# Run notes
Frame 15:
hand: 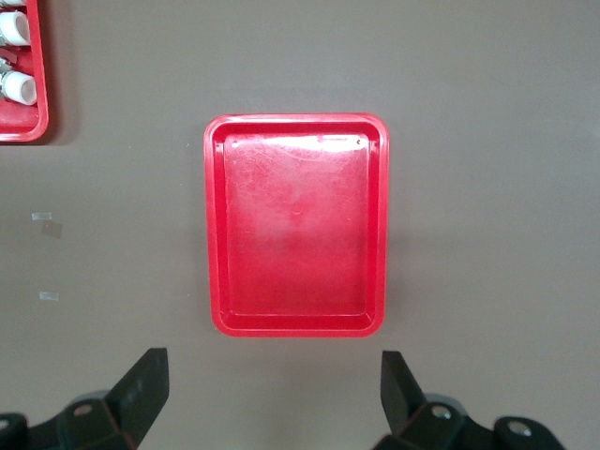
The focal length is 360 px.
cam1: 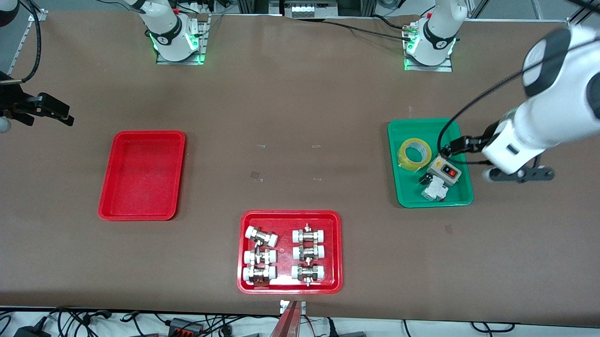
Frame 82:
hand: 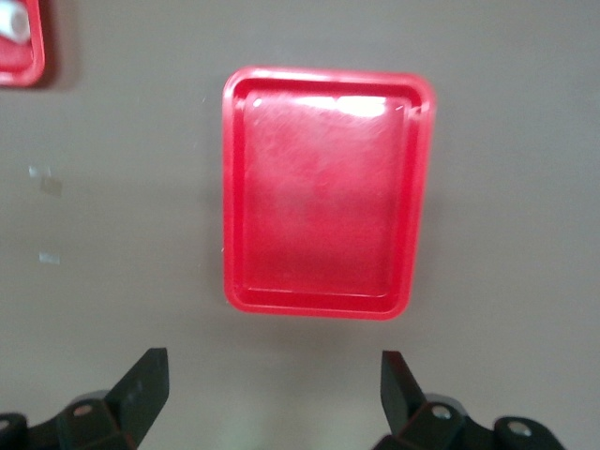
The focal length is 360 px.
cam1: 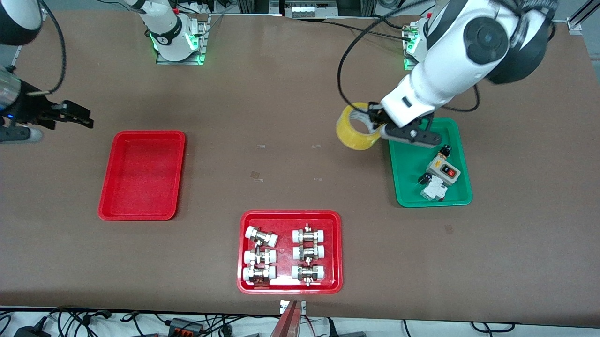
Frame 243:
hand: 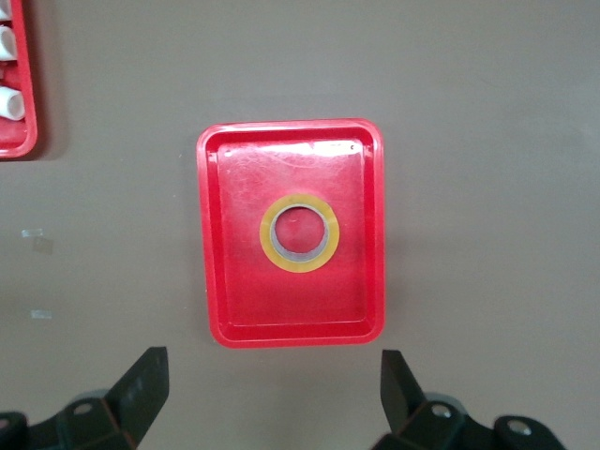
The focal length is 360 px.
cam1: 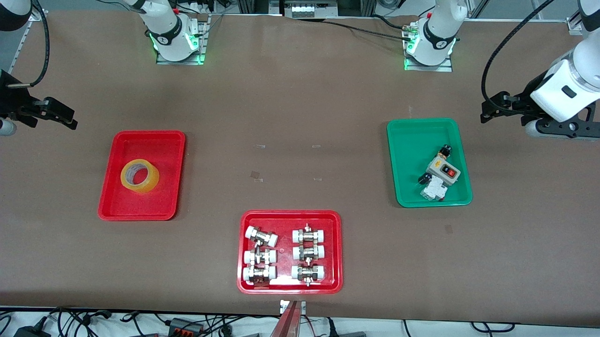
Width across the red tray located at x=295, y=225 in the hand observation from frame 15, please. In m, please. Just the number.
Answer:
0.266
